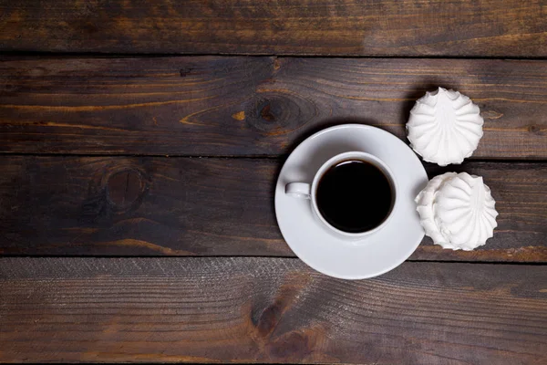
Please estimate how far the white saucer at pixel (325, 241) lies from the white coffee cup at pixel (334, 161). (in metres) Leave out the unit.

0.077

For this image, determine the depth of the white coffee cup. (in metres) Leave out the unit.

0.654

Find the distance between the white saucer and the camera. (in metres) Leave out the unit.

0.684

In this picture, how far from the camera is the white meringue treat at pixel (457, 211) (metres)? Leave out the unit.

0.664

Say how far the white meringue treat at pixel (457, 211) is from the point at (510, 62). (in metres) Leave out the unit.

0.164

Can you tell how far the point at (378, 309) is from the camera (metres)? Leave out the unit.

0.711

